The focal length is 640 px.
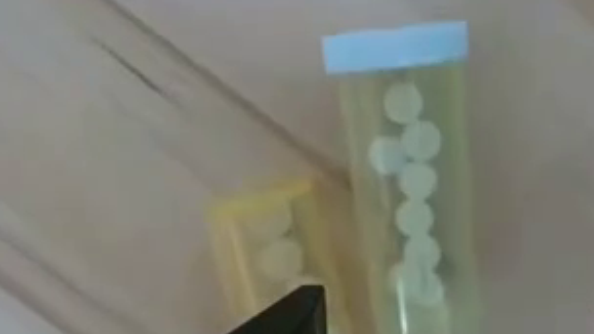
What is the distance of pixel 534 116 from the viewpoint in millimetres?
125

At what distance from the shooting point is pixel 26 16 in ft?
0.48

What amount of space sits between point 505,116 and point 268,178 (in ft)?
0.17

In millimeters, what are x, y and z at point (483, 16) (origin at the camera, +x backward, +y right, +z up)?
(-124, 38, 30)

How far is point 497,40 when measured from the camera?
0.12 meters

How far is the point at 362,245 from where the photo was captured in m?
0.13

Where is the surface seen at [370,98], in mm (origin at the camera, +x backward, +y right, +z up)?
(-125, 15, 14)

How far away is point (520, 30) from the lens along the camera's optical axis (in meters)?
0.12

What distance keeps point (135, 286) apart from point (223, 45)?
0.06 meters

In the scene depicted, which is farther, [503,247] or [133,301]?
[133,301]

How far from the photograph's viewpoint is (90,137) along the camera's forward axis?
5.84 inches

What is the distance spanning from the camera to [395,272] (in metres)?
0.13

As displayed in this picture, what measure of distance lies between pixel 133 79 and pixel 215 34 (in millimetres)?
21

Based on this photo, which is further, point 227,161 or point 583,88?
point 227,161

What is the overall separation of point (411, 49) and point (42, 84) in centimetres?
8.2

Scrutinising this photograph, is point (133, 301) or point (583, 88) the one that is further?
point (133, 301)

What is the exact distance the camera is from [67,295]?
0.518 ft

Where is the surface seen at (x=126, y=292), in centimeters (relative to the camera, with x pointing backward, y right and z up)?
(-15.4, -3.9, -3.0)

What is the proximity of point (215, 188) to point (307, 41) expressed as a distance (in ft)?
0.12

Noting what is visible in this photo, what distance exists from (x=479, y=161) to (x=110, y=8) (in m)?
0.08

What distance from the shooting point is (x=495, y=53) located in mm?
125
